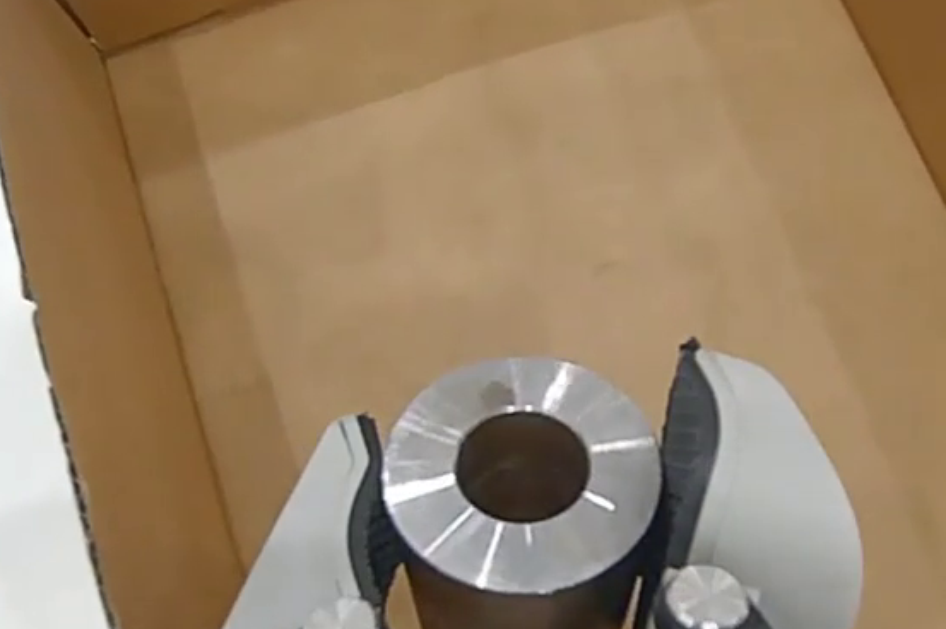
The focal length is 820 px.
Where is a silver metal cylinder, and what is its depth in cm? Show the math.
Position in the image: (522, 549)
Edges: (406, 564), (659, 491)
Size in pixels = sqrt((659 - 406)^2 + (564 - 491)^2) = 263 px
Real size ≈ 3.5 cm
Depth = focal length * real size / size in pixels = 820 * 3.5 / 263 = 10.9 cm
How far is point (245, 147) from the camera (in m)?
0.22
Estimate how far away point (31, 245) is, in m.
0.14
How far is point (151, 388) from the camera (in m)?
0.18
